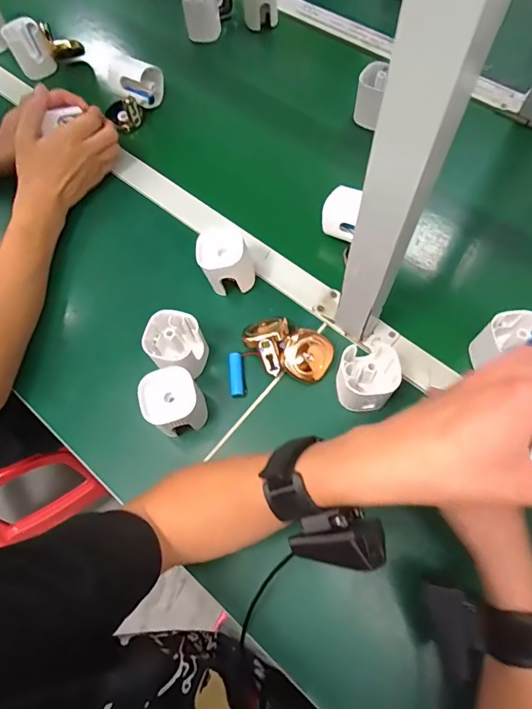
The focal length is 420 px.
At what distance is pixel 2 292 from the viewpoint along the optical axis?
0.491 metres

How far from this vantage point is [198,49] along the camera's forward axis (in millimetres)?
753

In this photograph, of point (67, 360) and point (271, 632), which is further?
point (67, 360)

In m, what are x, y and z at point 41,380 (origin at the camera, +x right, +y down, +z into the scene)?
(-0.264, 0.031, 0.498)

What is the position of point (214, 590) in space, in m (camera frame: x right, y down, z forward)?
(-0.048, 0.221, 0.396)

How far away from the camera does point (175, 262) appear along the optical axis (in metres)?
0.578

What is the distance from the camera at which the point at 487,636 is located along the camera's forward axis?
1.014 feet

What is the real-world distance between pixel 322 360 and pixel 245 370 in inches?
3.41

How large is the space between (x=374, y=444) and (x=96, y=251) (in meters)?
0.466

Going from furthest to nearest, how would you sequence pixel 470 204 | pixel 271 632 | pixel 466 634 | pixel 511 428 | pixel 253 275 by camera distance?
pixel 470 204
pixel 253 275
pixel 271 632
pixel 466 634
pixel 511 428

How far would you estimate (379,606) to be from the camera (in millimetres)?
400

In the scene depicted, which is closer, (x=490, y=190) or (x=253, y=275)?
(x=253, y=275)

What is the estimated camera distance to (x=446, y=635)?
1.102 feet

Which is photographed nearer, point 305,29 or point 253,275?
point 253,275

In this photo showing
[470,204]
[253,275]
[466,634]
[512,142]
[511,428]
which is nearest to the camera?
[511,428]

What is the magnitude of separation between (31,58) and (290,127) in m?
0.455

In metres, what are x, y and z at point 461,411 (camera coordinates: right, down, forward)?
(0.106, 0.031, 0.229)

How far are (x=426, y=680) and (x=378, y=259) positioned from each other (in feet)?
1.227

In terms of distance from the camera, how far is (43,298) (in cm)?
53.2

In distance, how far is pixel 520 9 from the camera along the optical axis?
1.944 feet

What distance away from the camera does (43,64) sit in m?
0.691

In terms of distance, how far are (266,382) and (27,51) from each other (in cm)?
65.8

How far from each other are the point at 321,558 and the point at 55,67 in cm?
84.0
